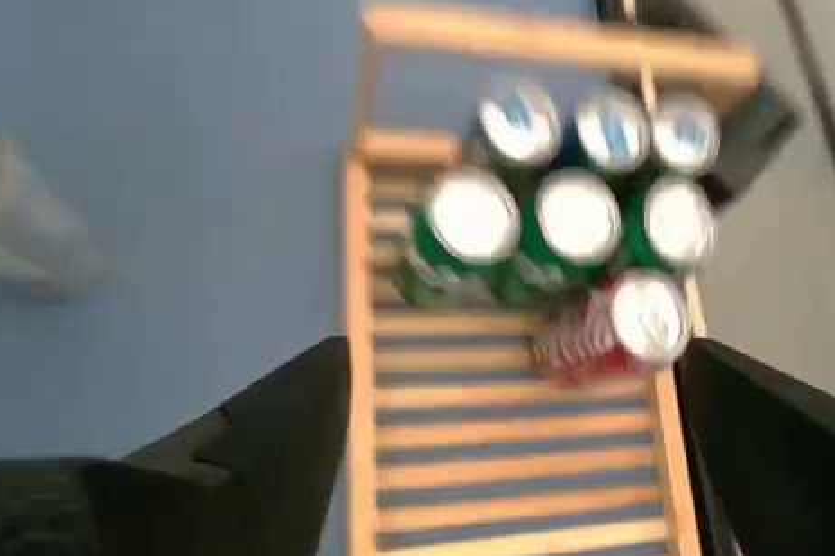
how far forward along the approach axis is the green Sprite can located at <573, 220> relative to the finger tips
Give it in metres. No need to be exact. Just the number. 0.24
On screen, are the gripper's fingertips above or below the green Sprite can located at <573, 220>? below
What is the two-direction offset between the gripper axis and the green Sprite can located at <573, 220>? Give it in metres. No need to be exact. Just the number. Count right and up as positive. +0.05, -0.04
